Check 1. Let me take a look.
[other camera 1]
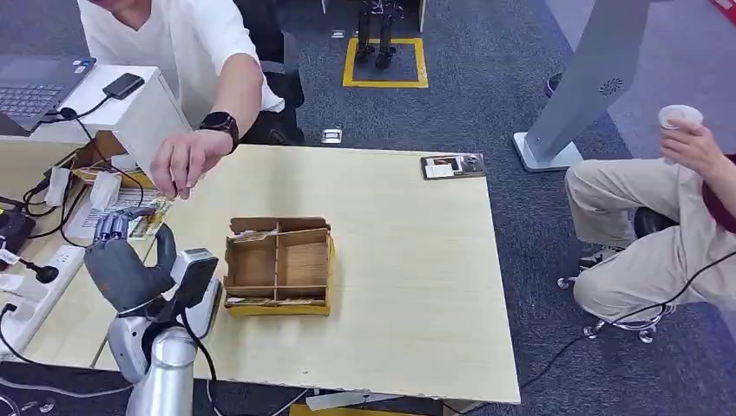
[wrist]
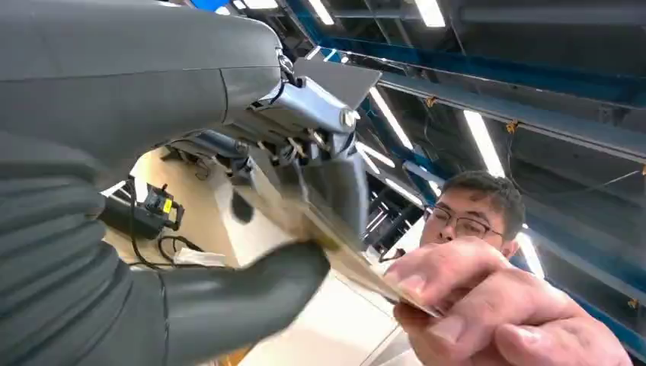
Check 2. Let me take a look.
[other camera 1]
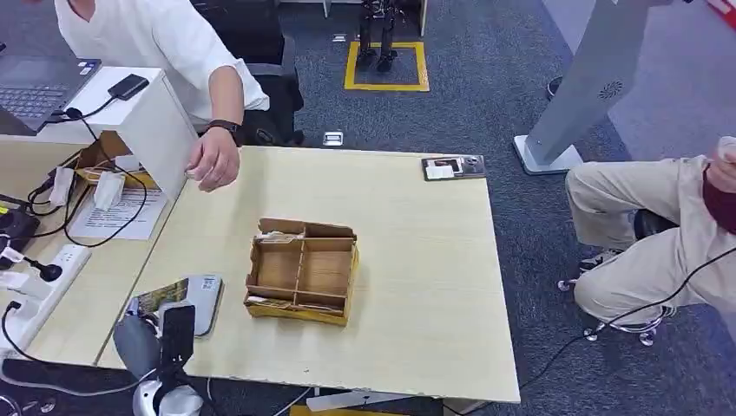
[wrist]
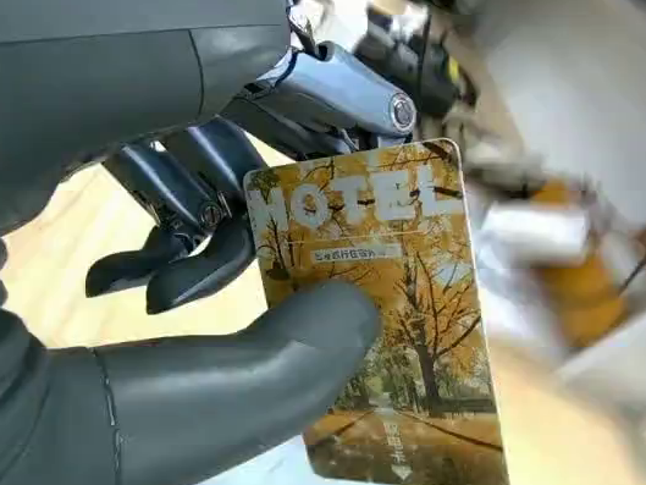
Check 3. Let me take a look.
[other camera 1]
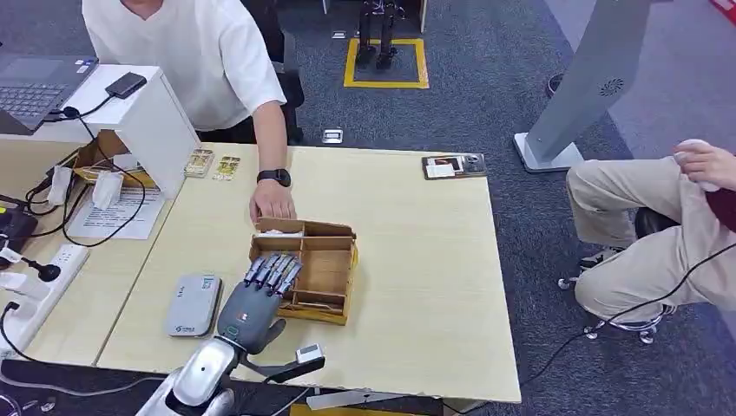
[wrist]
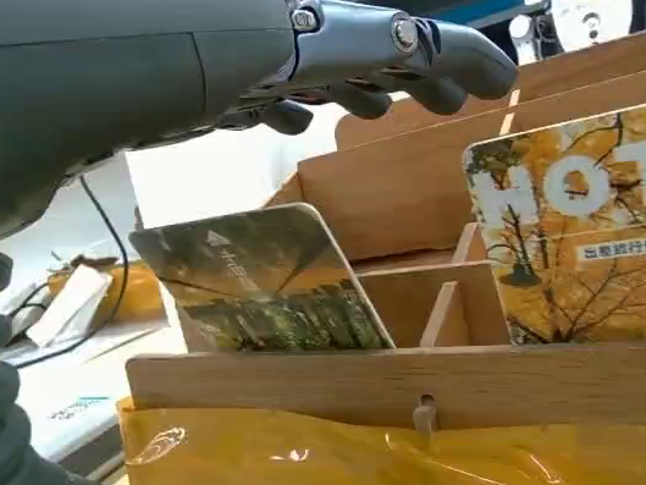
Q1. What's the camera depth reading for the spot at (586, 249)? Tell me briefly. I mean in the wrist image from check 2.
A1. The camera is 0.483 meters from the spot at (586, 249).

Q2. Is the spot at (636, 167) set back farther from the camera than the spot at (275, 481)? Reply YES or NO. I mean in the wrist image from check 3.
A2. NO

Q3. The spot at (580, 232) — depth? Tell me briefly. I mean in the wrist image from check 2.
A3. The depth is 0.480 meters.

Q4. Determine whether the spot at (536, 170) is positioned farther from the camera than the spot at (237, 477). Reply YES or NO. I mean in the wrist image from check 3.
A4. NO

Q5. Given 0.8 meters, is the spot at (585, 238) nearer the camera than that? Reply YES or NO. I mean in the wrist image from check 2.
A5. YES

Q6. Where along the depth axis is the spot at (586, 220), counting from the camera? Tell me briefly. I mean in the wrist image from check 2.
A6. Roughly 0.484 meters from the viewpoint.

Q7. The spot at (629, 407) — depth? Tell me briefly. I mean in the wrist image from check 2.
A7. Somewhere near 0.434 meters.

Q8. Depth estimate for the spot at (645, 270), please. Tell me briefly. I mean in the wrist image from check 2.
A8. Roughly 0.450 meters from the viewpoint.

